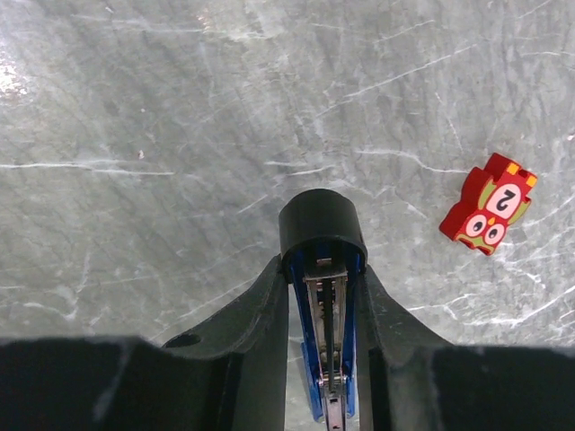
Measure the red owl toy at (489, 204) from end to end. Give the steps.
Real size ≈ 6.8 cm
Edge pixels: (467, 245), (514, 162)
Size in pixels = sqrt((514 - 467)^2 + (245 - 162)^2) = 95 px
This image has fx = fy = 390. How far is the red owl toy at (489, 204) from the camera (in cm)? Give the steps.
Distance = focal length * real size / size in pixels = 390 * 6.8 / 95 = 27.9 cm
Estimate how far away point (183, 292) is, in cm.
23.8
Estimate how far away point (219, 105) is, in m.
0.197
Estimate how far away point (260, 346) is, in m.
0.068
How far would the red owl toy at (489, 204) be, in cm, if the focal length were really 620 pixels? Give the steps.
Distance = focal length * real size / size in pixels = 620 * 6.8 / 95 = 44.4 cm
